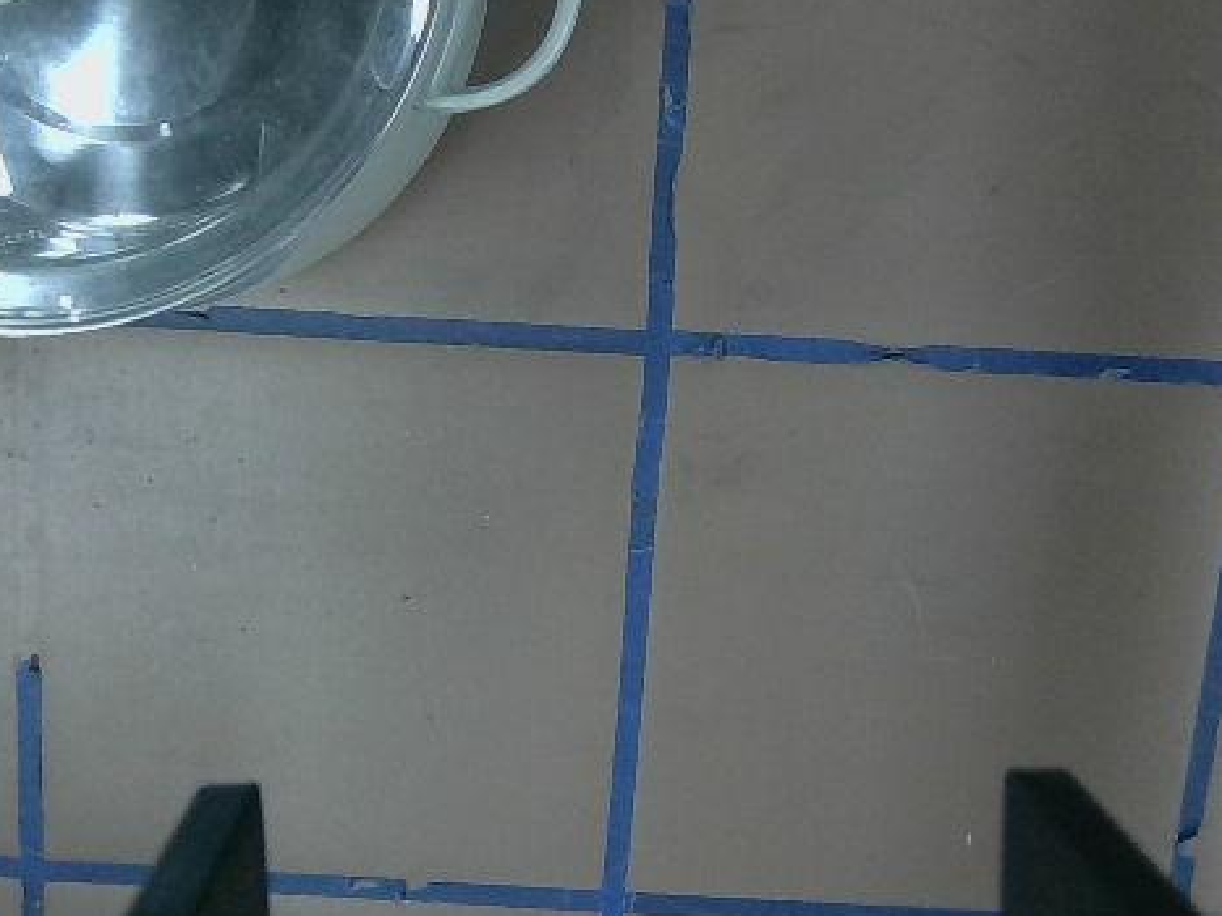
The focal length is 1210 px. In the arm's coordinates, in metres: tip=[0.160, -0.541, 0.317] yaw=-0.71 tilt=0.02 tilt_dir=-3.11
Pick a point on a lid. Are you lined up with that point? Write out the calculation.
Lid: at (64, 11)
Where the gripper would land: (583, 426)
Error right in the picture ≈ -0.150 m
Error up in the picture ≈ 0.142 m
Picture right, in the arm's axes = (cos(yaw), sin(yaw)) = (cos(-0.71), sin(-0.71)) = (0.758, -0.652)
Picture up, in the arm's axes = (-sin(yaw), cos(yaw)) = (0.652, 0.758)
Move = error right × picture right + error up × picture up = -0.150 × (0.758, -0.652) + 0.142 × (0.652, 0.758) = (-0.021, 0.205) m
Target = tip + move = (0.160, -0.541) + (-0.021, 0.205) = (0.139, -0.336) m
Length of the move = √((-0.021)² + 0.205²) = 0.206 m
Lined up (within 0.02 m)? 0.206 ≥ 0.02, so no
